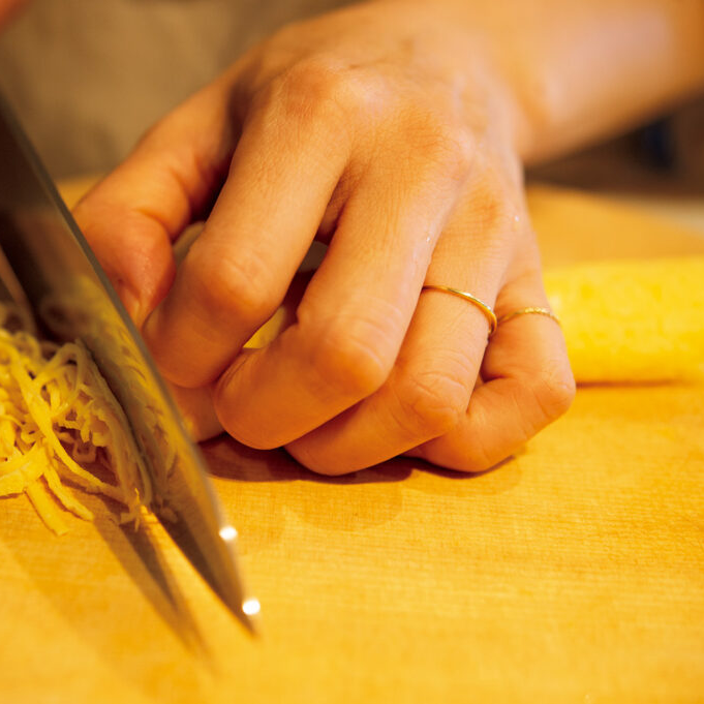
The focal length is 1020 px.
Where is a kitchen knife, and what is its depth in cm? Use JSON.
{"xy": [94, 323], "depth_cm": 24.4}
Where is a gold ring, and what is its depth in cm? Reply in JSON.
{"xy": [471, 300], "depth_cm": 22.5}
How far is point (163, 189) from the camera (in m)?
0.24
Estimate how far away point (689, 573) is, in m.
0.22
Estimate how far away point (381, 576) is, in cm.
21.0
